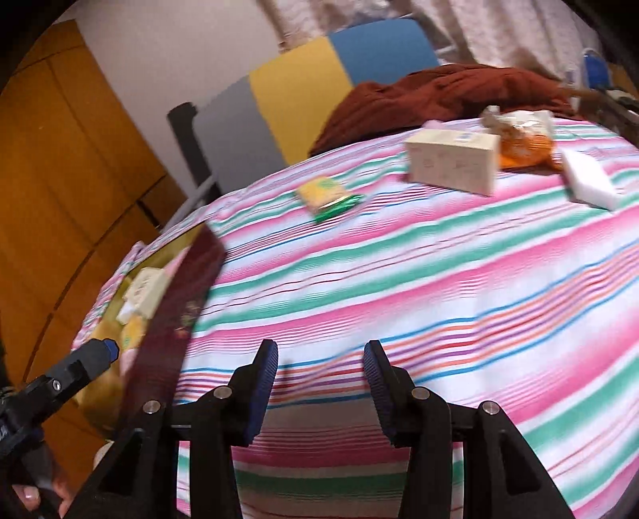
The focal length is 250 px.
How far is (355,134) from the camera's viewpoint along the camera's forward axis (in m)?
0.407

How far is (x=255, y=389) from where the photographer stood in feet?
0.268

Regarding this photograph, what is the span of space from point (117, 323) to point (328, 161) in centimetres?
48.2

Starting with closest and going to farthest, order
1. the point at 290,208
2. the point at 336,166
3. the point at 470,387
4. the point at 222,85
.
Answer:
the point at 470,387 < the point at 290,208 < the point at 336,166 < the point at 222,85

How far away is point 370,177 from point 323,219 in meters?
0.098

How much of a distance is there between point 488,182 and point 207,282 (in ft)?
1.016

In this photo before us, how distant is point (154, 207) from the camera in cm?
117.6

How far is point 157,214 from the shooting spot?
119.1 cm

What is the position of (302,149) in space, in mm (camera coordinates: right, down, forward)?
(-64, -529, 888)

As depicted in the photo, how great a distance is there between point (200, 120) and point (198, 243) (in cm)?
105.7

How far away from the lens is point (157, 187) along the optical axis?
1.207m

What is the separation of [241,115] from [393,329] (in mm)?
1075

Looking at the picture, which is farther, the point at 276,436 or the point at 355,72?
the point at 355,72

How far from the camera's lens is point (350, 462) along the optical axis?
3.93 inches

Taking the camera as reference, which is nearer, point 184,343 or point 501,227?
point 501,227

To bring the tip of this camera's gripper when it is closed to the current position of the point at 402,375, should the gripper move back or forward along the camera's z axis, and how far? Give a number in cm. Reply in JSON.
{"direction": "back", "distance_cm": 4.0}

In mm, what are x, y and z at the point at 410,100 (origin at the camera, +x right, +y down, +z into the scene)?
(159, -313, 318)

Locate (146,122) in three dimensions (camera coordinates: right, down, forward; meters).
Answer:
(-1.086, -0.998, 1.020)

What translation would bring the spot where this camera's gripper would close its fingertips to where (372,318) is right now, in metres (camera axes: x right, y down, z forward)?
(0.034, -0.011, 0.030)

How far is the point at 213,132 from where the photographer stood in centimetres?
90.7

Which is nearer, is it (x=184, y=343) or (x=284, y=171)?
(x=184, y=343)

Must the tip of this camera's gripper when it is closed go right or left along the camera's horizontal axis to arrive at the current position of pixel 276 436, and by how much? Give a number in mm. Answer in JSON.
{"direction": "left", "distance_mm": 27}

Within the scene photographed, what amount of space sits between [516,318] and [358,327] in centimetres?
10.4

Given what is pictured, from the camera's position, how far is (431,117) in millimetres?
333

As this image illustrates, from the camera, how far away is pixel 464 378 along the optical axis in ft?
0.346

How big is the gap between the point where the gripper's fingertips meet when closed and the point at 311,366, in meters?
0.030

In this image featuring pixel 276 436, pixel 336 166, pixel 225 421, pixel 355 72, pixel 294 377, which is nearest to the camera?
pixel 225 421
